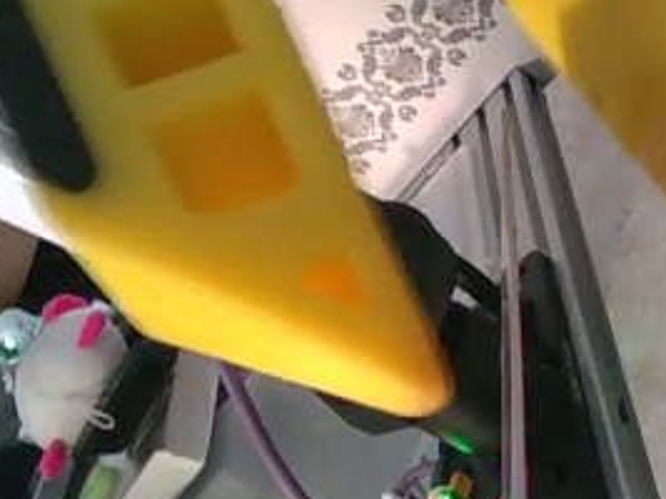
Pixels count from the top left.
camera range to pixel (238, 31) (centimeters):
8.9
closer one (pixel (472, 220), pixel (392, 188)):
pixel (472, 220)
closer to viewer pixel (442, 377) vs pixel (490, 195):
pixel (442, 377)
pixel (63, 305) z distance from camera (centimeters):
92.5
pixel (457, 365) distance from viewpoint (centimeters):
45.0
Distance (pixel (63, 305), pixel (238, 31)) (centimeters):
86.9
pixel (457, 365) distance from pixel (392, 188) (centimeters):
35.6
